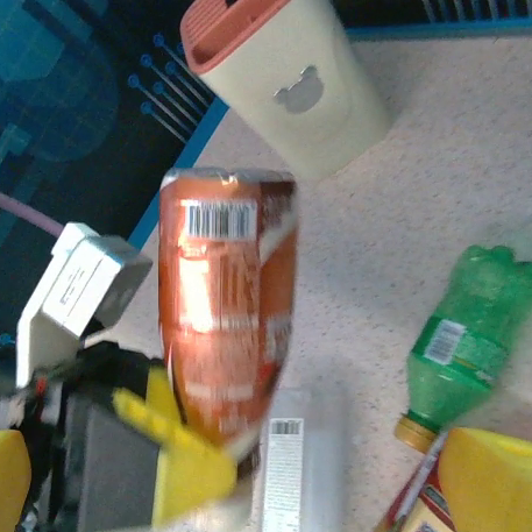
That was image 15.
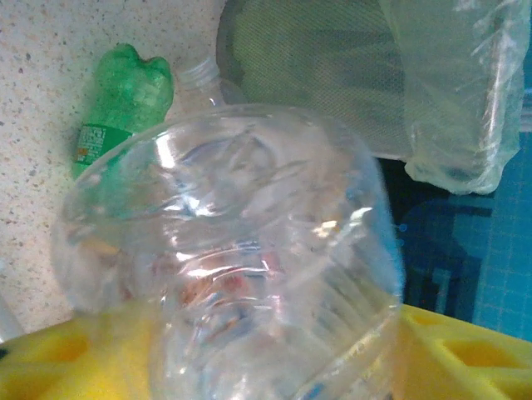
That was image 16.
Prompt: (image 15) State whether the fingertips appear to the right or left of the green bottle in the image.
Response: left

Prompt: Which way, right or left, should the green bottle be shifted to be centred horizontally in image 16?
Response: right

